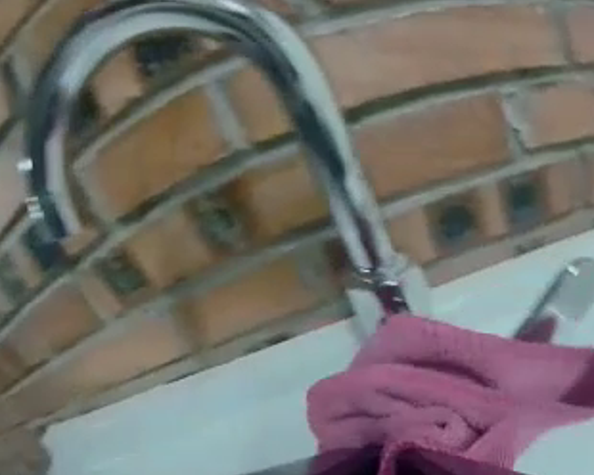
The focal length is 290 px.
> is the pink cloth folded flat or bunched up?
It's bunched up.
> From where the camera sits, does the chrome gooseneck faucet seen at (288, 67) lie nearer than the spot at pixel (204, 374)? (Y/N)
Y
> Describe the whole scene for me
A curved chrome faucet rises from a white surface, with a small metal lever off to its right. A bunched pink cloth is near the base of the faucet, with dark shapes at the bottom edge of the view. Behind it all is an orange-brown brick wall with grey mortar, and the image is tilted and a bit blurry.
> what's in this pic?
A chrome gooseneck faucet on a white sink surface with a pink cloth in front of it and a brick wall behind.
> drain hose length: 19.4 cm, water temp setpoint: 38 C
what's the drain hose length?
19.4 cm
